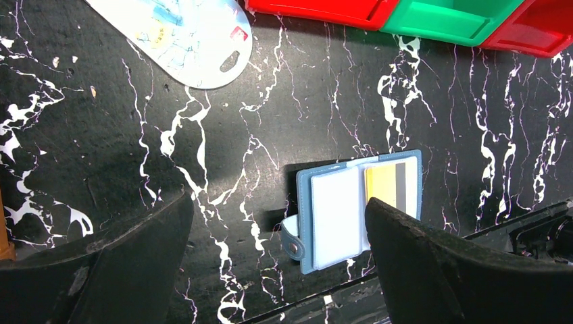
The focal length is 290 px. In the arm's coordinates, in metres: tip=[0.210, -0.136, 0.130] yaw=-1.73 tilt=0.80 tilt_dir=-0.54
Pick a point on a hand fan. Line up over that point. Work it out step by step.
Hand fan: at (182, 34)
Spot straight below the gripper: (230, 166)
Gap right in the image ≈ -0.036 m
Gap up in the image ≈ 0.106 m
Image right, in the arm's axes = (cos(yaw), sin(yaw)) = (cos(-1.73), sin(-1.73)) = (-0.159, -0.987)
Image up, in the arm's axes = (-sin(yaw), cos(yaw)) = (0.987, -0.159)
Move = gap right · image right + gap up · image up = -0.036 · (-0.159, -0.987) + 0.106 · (0.987, -0.159) = (0.110, 0.019) m
New position = tip + move = (0.210, -0.136) + (0.110, 0.019) = (0.320, -0.117) m
Length of the move = √(0.110² + 0.019²) = 0.112 m
Lined up already (within 0.02 m)? 0.112 ≥ 0.02, so no
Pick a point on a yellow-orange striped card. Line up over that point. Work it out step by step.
Yellow-orange striped card: at (382, 185)
Spot straight below the gripper: (230, 166)
Gap right in the image ≈ 0.153 m
Gap up in the image ≈ -0.027 m
Image right, in the arm's axes = (cos(yaw), sin(yaw)) = (cos(-1.73), sin(-1.73)) = (-0.159, -0.987)
Image up, in the arm's axes = (-sin(yaw), cos(yaw)) = (0.987, -0.159)
Move = gap right · image right + gap up · image up = 0.153 · (-0.159, -0.987) + (-0.027) · (0.987, -0.159) = (-0.051, -0.147) m
New position = tip + move = (0.210, -0.136) + (-0.051, -0.147) = (0.159, -0.283) m
Length of the move = √((-0.051)² + (-0.147)²) = 0.156 m
Lined up already (within 0.02 m)? 0.156 ≥ 0.02, so no
